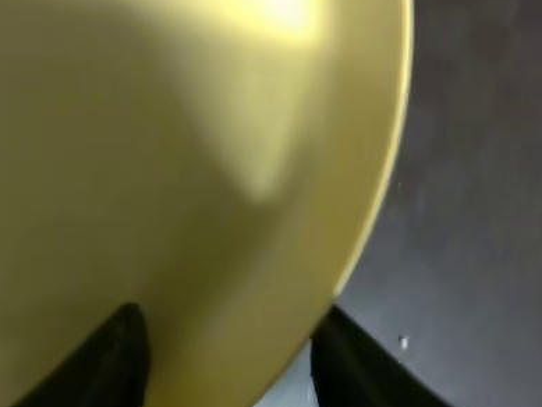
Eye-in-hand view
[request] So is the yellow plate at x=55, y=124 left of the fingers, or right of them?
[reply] Left.
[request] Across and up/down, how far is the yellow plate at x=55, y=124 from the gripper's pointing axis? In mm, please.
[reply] Left by 32 millimetres / up by 40 millimetres.
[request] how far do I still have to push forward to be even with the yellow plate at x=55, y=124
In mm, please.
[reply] 13 millimetres.
